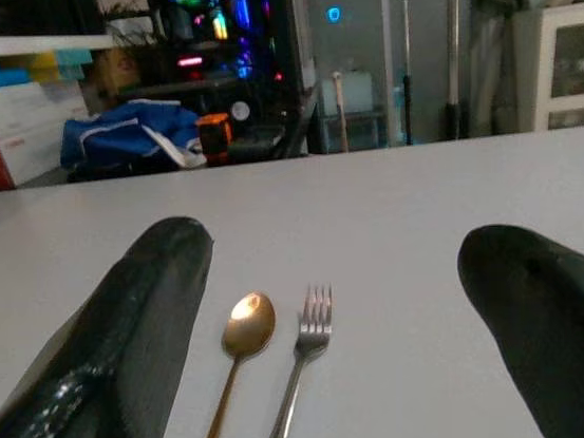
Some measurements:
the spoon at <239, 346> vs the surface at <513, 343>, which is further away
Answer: spoon at <239, 346>
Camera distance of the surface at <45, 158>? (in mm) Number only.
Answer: 1063
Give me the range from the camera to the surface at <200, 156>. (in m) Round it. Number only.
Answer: 0.92
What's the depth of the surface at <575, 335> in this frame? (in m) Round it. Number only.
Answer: 0.07
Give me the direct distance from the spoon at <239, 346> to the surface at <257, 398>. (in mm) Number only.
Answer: 49
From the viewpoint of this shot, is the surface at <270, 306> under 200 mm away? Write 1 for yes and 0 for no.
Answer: 0
